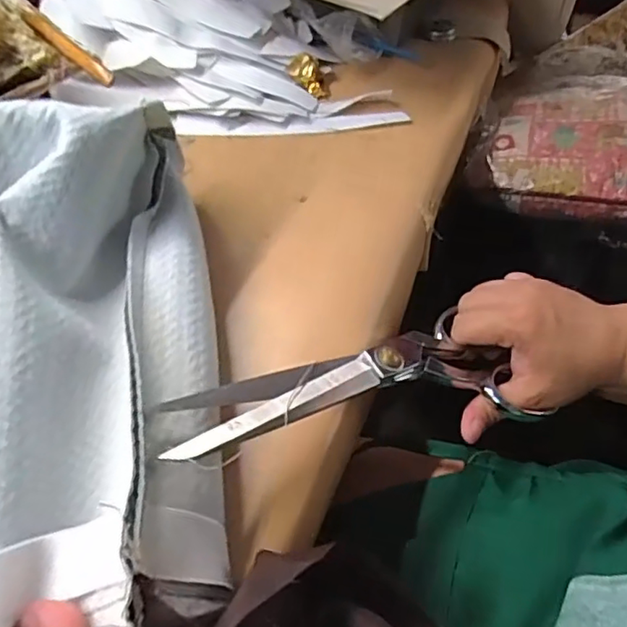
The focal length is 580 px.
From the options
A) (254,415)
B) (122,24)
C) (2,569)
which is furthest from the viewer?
(122,24)

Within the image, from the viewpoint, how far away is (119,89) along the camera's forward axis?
1.667 feet

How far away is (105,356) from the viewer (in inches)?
12.47

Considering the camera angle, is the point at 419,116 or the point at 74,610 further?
the point at 419,116

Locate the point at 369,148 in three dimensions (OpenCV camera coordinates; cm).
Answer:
(5.0, -14.2, 47.7)

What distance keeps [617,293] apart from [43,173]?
55.2 cm

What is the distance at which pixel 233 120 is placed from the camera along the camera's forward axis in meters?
0.500

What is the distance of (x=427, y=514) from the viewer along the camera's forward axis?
359mm

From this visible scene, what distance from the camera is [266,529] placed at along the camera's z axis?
28.5cm

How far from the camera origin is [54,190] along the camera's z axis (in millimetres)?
307

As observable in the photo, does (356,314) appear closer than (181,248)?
No

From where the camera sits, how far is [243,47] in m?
0.530

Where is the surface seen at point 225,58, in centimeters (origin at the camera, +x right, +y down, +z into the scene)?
(-7.7, -23.4, 52.1)

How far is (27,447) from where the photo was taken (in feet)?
0.851

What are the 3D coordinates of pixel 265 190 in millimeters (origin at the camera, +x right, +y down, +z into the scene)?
(-35, -97, 448)

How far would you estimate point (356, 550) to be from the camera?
0.368 meters

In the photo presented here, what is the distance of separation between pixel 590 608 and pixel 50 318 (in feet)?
0.920

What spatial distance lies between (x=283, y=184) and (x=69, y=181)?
175mm

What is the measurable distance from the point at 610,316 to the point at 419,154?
216mm

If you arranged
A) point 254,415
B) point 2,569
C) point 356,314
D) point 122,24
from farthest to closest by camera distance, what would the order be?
point 122,24
point 356,314
point 254,415
point 2,569

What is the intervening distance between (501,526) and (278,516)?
12.8 centimetres

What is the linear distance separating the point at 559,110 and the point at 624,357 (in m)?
0.362

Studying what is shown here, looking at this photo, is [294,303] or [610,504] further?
[294,303]
